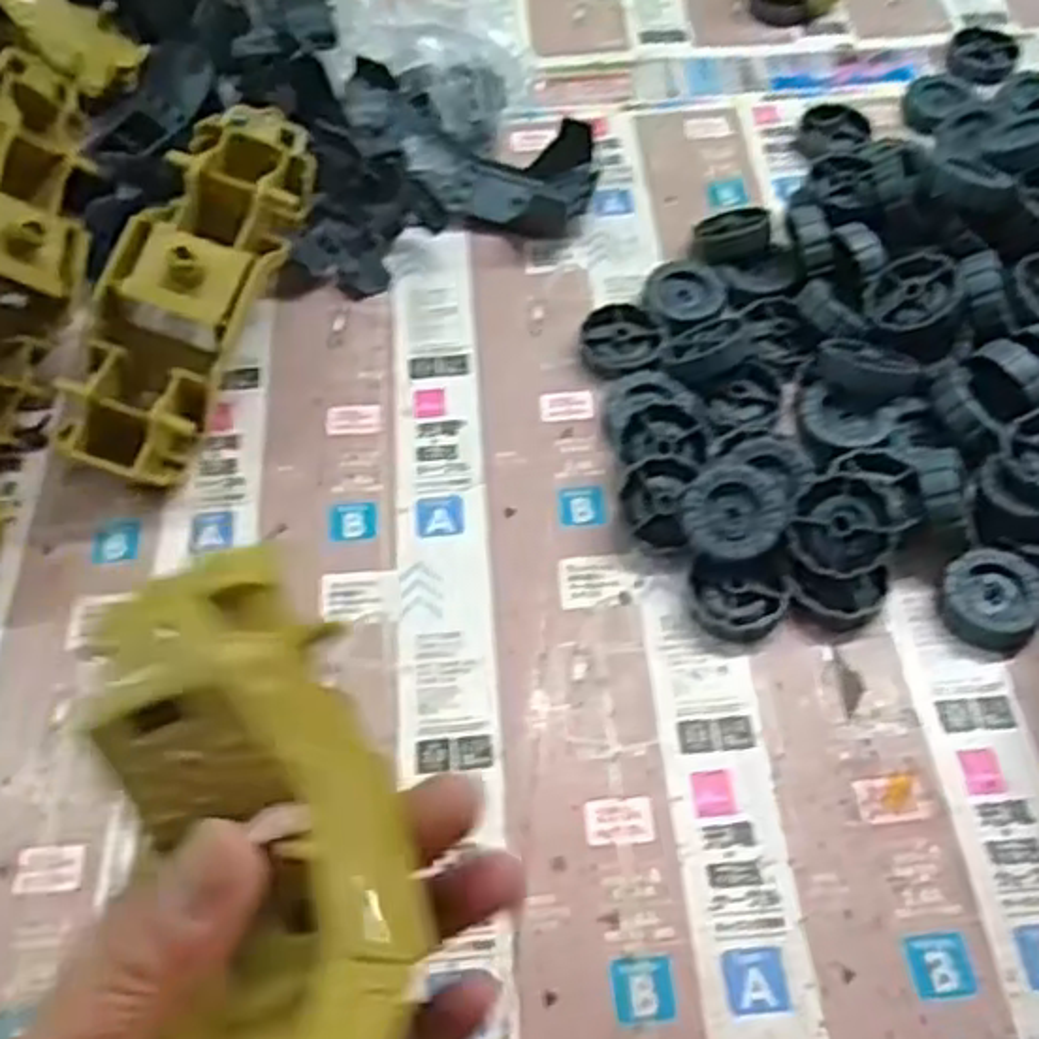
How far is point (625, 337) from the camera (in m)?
0.488
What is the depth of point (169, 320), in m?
0.440
